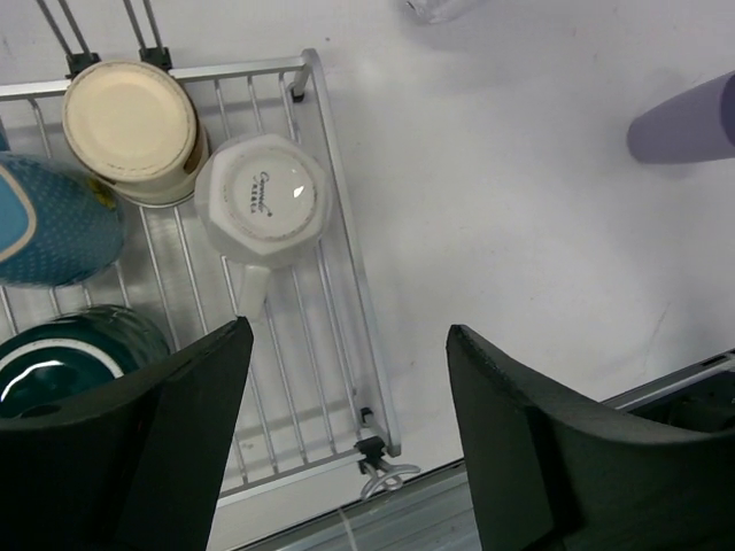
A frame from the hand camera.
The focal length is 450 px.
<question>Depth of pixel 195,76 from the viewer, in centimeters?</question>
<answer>Roughly 29.8 cm</answer>
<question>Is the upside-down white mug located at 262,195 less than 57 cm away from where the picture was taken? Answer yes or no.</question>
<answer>Yes</answer>
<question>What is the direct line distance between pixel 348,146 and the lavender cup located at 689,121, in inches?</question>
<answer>Roughly 12.6 in</answer>
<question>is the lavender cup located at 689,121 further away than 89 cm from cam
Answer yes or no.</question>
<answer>No</answer>
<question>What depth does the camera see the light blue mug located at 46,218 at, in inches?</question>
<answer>Roughly 8.5 in</answer>
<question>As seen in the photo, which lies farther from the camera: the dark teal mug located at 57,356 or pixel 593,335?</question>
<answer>Pixel 593,335</answer>
